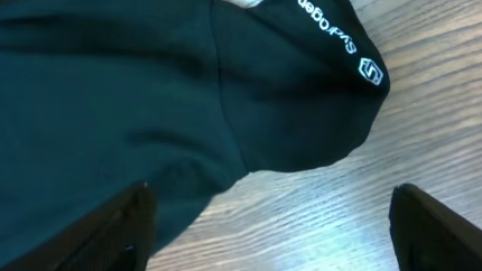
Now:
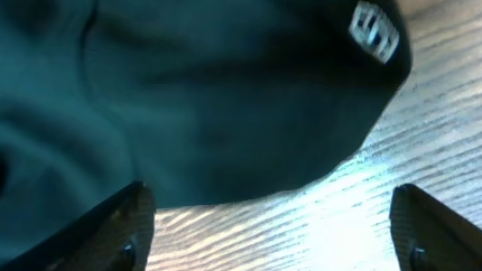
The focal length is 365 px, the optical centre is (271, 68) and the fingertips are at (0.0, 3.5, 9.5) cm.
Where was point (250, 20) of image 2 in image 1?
[302, 67]
